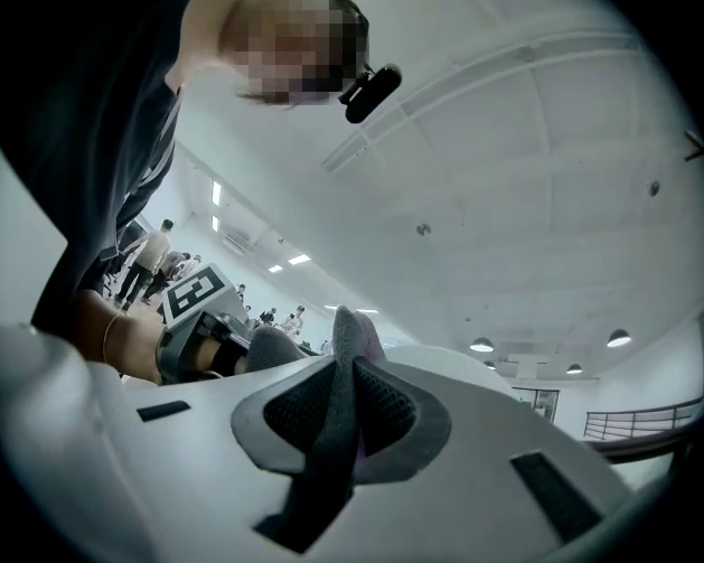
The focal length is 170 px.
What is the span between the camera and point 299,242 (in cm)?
221.3

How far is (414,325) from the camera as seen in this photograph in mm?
3945

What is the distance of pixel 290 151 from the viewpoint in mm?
2000

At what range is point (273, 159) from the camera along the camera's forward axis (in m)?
1.868

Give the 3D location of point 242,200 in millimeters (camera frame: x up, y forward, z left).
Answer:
(995, 1745, 1357)

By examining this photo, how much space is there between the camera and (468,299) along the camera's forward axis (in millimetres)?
3971

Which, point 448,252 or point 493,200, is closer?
point 493,200

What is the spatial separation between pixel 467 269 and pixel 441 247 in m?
0.825

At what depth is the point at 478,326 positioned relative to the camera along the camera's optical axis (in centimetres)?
451.6

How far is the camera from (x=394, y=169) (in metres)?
2.189

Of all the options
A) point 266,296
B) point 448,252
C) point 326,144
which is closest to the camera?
point 326,144

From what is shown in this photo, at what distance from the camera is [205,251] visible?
5009mm

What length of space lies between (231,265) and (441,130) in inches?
285.61

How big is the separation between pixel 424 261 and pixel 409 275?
48.6cm

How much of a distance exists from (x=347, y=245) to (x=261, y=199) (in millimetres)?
1426

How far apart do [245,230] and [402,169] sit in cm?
543.3

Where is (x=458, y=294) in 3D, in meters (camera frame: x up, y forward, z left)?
(-0.363, 4.017, -2.765)

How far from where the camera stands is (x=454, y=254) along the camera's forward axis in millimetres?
3130

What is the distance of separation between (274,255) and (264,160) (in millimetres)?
4589

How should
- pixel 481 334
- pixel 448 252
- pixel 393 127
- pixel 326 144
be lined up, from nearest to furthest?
pixel 393 127
pixel 326 144
pixel 448 252
pixel 481 334

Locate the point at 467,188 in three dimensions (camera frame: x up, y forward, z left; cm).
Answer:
(133.4, 200.8, -168.9)

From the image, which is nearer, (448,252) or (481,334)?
(448,252)

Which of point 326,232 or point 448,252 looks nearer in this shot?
point 326,232
